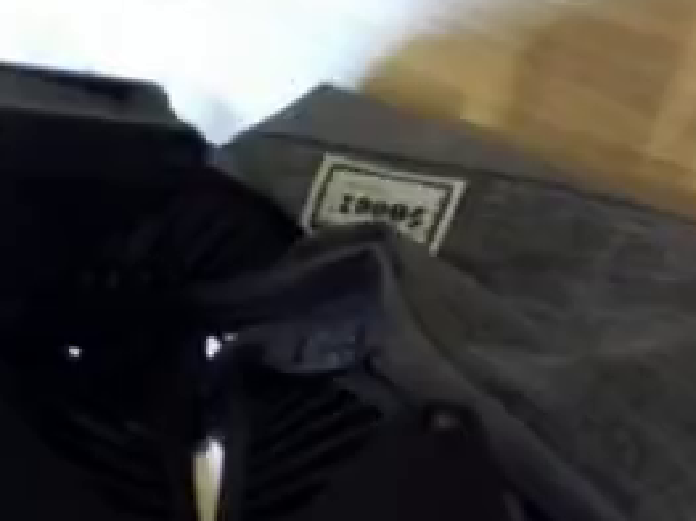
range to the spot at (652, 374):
204 mm
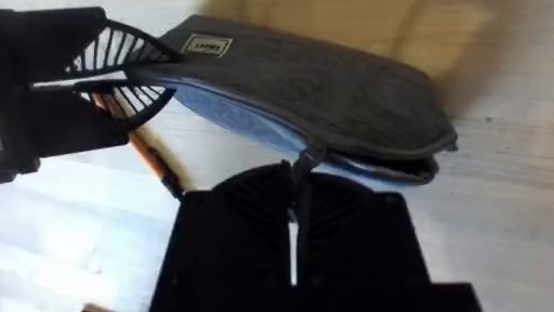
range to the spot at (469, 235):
295 mm
